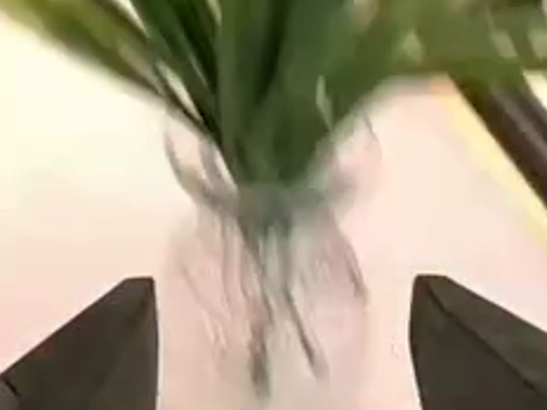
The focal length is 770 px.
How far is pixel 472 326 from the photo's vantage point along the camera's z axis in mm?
90

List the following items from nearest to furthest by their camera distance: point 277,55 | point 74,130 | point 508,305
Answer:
1. point 277,55
2. point 508,305
3. point 74,130

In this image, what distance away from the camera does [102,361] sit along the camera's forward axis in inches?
3.01

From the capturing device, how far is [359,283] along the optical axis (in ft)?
1.064

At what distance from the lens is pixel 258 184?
18.8 cm

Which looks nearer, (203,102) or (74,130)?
(203,102)

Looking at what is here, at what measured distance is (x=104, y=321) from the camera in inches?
3.44

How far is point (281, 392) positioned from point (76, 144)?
15.9cm

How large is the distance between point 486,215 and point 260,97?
209mm

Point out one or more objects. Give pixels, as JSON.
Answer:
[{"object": "clear glass vase", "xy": [265, 286]}]

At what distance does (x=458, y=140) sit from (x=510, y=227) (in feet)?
0.177

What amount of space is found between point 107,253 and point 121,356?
0.258 meters

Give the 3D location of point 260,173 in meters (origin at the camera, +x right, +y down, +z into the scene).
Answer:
(-0.004, -0.008, 0.185)

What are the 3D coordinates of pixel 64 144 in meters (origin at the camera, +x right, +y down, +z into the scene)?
(-0.102, -0.029, 0.368)

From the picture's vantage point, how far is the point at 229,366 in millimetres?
301

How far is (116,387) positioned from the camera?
0.077 metres

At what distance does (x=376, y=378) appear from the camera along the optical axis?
0.300 metres

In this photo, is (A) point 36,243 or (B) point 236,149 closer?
(B) point 236,149
